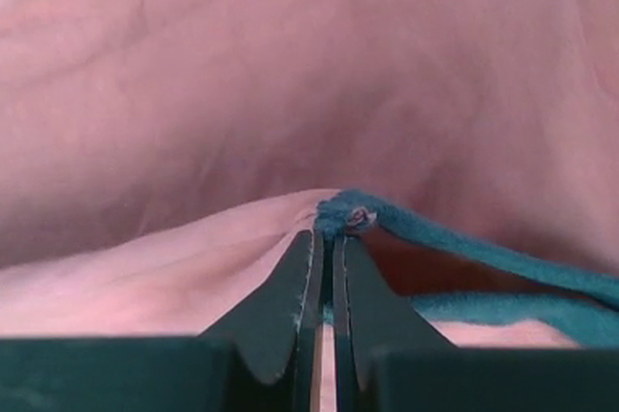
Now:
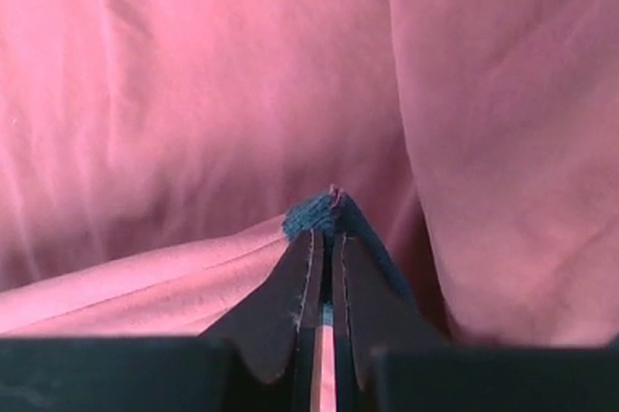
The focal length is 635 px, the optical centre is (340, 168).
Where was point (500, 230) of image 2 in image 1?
hidden
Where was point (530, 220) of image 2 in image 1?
hidden
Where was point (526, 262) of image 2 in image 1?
out of view
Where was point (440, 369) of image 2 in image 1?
on the gripper
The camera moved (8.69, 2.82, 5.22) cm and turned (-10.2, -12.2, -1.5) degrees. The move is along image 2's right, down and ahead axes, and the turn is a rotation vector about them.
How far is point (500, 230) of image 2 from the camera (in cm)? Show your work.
Match in image 1: hidden, so can't triangulate
Depth by eye ≈ 17.1 cm
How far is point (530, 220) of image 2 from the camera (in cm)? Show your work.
Match in image 1: hidden, so can't triangulate
Depth by eye ≈ 16.8 cm
